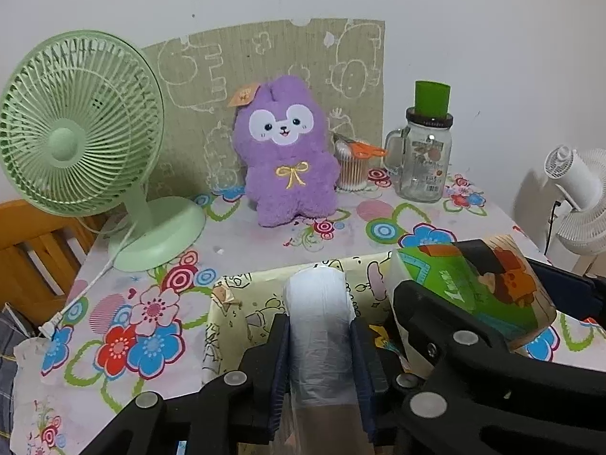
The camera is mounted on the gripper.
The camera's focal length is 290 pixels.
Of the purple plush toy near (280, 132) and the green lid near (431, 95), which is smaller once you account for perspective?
green lid
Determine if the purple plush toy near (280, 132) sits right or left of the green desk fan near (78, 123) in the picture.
right
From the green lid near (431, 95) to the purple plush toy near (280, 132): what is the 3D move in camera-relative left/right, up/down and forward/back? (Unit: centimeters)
left by 21.0, down by 5.6, forward by 2.7
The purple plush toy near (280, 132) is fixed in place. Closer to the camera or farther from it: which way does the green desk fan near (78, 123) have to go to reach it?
farther
